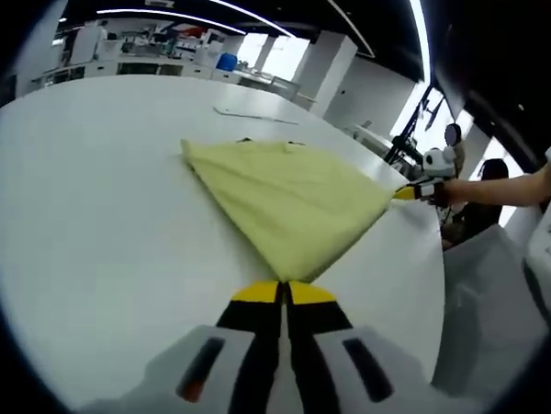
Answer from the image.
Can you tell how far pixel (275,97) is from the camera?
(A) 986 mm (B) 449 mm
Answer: A
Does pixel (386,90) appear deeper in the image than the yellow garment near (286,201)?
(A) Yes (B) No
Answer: A
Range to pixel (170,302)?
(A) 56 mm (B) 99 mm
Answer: B
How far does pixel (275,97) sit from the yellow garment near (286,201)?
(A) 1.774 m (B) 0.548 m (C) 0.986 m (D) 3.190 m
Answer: C
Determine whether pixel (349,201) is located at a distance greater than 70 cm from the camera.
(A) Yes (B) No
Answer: B
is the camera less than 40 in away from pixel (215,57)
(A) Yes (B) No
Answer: B
